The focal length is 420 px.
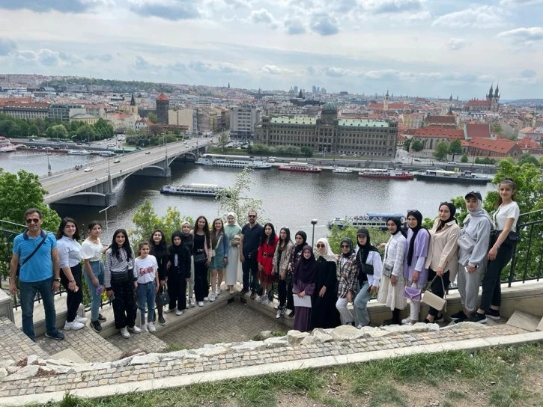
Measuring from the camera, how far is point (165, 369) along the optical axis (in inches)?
128

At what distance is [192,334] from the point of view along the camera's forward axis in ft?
18.2

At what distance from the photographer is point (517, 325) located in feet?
13.3

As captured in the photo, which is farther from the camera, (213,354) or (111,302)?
(111,302)

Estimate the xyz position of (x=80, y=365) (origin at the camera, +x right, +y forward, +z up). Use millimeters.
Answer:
(-1593, 3500, -1352)

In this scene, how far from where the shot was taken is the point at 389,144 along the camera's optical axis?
69544 mm

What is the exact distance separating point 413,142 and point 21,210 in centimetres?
6635

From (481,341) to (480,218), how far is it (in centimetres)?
119

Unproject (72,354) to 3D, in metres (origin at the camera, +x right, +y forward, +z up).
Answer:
(-1.98, 4.17, -1.50)

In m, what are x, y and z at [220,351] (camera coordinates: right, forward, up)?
(-0.44, 3.65, -1.29)

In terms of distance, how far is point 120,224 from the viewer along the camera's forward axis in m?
28.7

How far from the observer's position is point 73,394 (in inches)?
113

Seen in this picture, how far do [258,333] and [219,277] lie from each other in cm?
108

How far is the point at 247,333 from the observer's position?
220 inches

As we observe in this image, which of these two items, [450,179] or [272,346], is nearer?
[272,346]

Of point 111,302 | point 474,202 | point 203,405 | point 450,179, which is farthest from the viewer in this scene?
point 450,179

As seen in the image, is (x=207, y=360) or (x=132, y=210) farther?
(x=132, y=210)

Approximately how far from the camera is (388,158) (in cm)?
6667

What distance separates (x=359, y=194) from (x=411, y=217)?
37.2 meters

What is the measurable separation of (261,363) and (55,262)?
237cm

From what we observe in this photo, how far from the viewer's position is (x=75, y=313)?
4.67 m

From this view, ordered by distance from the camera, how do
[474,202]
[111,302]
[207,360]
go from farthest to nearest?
[111,302]
[474,202]
[207,360]

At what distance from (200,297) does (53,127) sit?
8254cm
